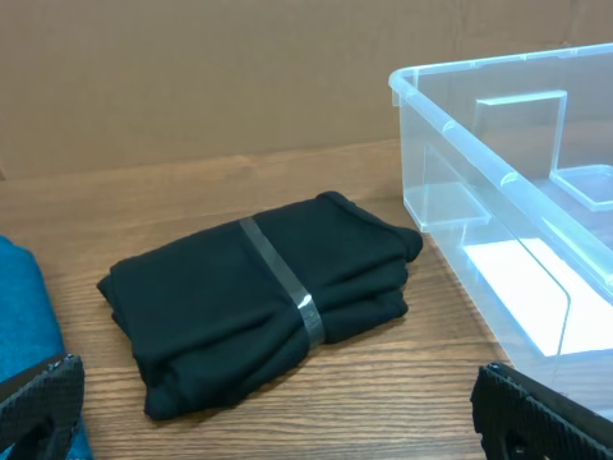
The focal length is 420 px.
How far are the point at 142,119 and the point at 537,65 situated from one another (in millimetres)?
489

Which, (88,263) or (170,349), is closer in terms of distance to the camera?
(170,349)

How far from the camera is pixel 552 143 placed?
0.460m

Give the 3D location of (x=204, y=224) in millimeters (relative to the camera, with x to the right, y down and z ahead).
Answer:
(-114, -6, 461)

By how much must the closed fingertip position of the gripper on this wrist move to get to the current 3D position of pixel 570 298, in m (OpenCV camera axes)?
(0.126, -0.003, 0.098)

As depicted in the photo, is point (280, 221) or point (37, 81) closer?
point (280, 221)

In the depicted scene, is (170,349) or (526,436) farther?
(170,349)

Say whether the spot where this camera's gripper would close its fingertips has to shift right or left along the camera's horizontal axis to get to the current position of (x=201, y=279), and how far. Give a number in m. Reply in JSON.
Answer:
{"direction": "left", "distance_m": 0.075}

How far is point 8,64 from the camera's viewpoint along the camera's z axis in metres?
0.525

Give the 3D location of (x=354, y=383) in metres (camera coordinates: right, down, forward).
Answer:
(0.032, 0.103, 0.279)

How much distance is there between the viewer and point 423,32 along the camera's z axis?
54.8 centimetres

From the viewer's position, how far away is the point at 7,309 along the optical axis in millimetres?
289

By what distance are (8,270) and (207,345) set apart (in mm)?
194

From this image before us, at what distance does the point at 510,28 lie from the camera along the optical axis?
554mm

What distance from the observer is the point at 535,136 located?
17.78 inches

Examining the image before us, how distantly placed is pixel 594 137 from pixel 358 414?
40.8 cm

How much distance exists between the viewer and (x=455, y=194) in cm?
31.5

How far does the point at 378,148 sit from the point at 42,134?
0.486 metres

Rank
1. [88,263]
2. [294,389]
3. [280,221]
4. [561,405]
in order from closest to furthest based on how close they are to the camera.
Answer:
[561,405] → [294,389] → [280,221] → [88,263]

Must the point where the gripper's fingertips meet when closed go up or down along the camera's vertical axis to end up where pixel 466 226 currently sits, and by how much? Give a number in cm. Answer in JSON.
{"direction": "up", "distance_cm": 3.6}

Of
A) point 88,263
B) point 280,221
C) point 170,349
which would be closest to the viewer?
point 170,349

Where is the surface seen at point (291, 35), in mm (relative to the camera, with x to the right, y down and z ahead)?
(-20, -252, 535)

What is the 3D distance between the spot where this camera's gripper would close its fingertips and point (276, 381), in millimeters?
202

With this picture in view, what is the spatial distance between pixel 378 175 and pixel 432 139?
197 mm

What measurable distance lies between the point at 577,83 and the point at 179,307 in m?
0.442

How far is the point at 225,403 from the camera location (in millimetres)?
266

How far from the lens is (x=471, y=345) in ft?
0.982
